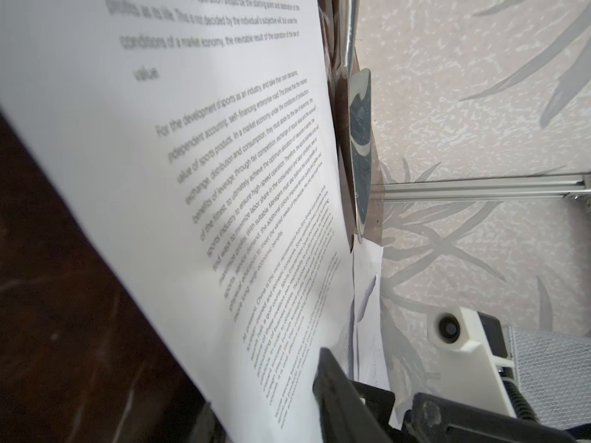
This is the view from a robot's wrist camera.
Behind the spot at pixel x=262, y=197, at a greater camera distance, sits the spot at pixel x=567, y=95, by 26 centimeters.
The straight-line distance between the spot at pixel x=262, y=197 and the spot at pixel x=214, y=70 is 5 centimeters.
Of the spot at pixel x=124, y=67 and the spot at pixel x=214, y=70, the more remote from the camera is the spot at pixel x=214, y=70.
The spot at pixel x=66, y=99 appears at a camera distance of 5 centimeters.
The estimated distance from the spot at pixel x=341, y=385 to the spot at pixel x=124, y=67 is 10 centimeters.
